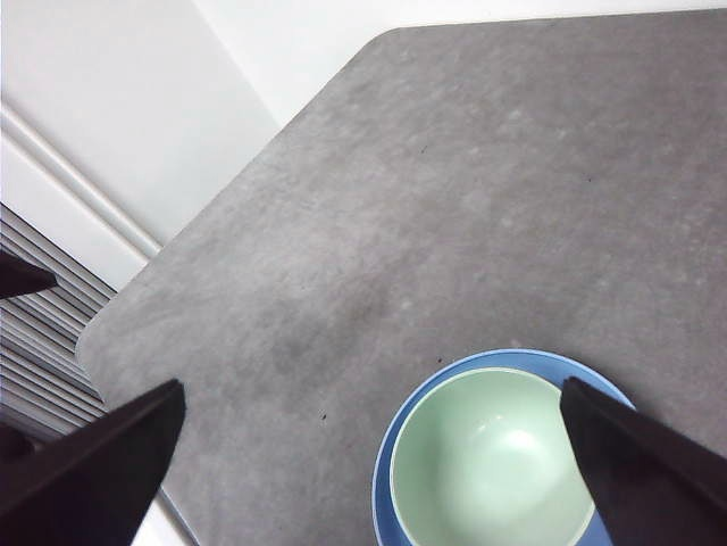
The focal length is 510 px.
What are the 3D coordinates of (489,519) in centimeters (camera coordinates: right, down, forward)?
(8.3, 17.6, 36.6)

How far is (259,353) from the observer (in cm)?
58.1

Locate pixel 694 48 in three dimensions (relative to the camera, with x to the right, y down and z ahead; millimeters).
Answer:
(358, -248, 569)

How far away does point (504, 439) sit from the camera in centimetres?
38.9

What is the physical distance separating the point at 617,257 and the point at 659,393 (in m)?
0.129

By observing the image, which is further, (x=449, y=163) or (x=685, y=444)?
(x=449, y=163)

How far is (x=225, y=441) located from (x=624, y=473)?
1.596 feet

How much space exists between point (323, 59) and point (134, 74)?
1.645ft

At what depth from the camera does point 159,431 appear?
110 mm

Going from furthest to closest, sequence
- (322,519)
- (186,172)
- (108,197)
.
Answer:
(186,172), (108,197), (322,519)

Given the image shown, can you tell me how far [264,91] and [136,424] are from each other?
4.975 feet

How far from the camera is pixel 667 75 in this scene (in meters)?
0.562

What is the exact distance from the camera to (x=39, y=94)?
1.198 m

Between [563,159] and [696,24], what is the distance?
240 millimetres

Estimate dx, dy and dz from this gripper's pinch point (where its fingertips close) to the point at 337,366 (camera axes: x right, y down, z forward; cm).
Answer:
(-3.6, 6.6, 39.2)

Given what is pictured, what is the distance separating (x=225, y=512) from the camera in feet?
1.538

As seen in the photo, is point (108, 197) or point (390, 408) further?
point (108, 197)

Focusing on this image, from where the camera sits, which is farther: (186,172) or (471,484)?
(186,172)

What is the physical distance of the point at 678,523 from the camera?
8.2 centimetres

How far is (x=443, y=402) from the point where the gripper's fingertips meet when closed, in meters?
0.277

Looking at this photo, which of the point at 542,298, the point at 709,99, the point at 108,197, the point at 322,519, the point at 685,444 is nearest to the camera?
the point at 685,444

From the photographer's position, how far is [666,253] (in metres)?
0.431

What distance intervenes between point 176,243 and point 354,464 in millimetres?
533

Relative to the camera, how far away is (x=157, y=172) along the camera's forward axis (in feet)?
4.735

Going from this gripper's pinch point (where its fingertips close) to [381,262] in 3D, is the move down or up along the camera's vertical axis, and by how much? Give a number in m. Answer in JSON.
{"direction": "up", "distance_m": 0.040}

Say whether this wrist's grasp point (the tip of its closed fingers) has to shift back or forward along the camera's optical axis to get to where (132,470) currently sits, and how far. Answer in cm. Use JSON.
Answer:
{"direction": "back", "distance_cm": 2.3}

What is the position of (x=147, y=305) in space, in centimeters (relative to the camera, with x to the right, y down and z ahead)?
(-33.0, 5.0, 75.2)
